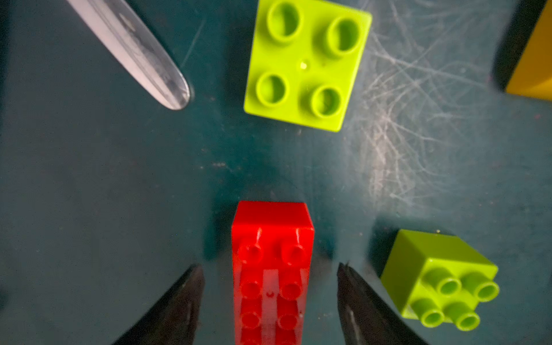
Query: By what amount is point (334, 263) deeper than the lime green square studded brick at (307, 63)?
Result: 1.8 inches.
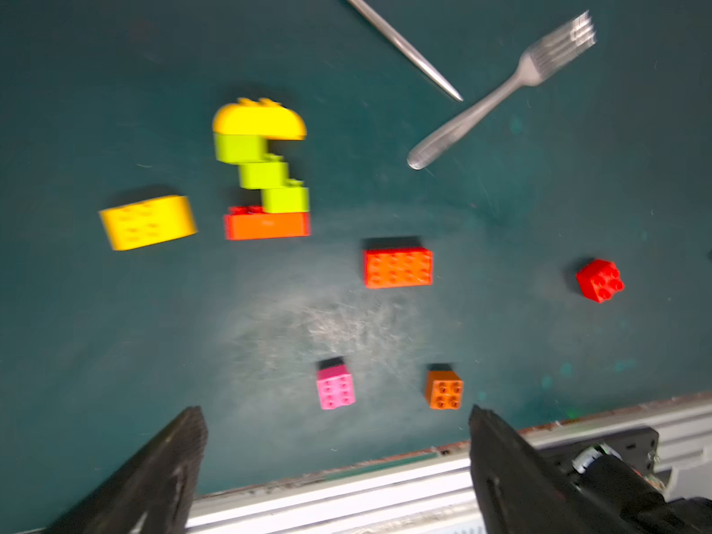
Query: By what amount is the loose long red brick at (397, 267) deeper than the half-built letter at (260, 170)?
Result: 2.2 inches.
